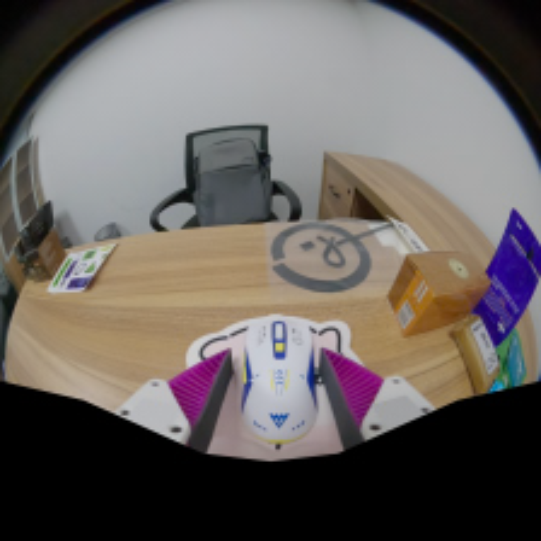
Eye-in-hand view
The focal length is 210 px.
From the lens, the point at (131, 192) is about 1312mm away.
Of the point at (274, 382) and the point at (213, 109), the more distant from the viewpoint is the point at (213, 109).
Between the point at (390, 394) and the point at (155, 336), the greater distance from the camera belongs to the point at (155, 336).
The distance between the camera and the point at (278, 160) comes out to 1280mm.
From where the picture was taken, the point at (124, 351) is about 198mm away.
